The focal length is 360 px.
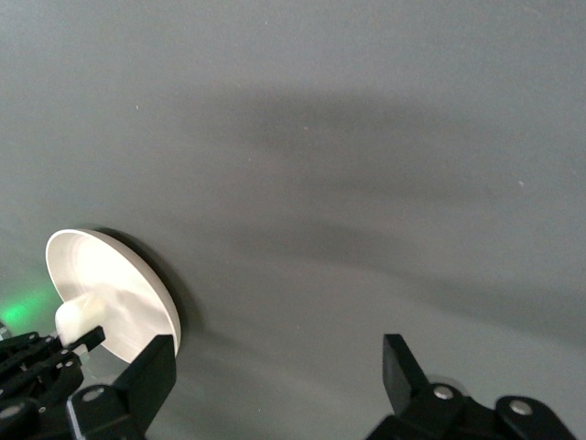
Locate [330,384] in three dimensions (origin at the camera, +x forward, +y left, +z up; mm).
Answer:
(346, -34, -160)

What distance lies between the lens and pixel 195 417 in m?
0.511

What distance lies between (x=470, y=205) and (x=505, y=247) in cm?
3.4

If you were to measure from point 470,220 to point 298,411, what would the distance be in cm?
29.3

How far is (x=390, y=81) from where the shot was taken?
200mm

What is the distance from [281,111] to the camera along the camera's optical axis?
0.236 m

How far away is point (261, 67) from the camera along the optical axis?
228mm

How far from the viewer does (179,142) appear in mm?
285

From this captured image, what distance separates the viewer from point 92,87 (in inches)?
11.77

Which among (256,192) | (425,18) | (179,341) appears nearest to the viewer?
(425,18)

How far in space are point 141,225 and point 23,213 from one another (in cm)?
21.5

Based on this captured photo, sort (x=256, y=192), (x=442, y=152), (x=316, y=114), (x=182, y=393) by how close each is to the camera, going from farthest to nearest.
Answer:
(x=182, y=393) > (x=256, y=192) > (x=316, y=114) > (x=442, y=152)

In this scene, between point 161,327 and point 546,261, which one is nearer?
point 546,261

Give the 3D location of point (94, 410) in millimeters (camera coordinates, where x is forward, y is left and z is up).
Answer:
(100, 57, -54)

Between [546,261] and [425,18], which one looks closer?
[425,18]

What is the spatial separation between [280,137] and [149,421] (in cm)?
18.1

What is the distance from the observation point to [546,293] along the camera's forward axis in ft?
0.713

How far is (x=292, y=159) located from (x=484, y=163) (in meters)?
0.120

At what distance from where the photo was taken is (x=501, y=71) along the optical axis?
0.578 ft

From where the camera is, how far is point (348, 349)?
313 mm

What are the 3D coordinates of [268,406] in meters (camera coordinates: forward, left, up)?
(0.413, 0.031, -0.217)

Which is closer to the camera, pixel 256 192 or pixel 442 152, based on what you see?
pixel 442 152

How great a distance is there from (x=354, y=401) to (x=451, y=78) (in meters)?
0.297
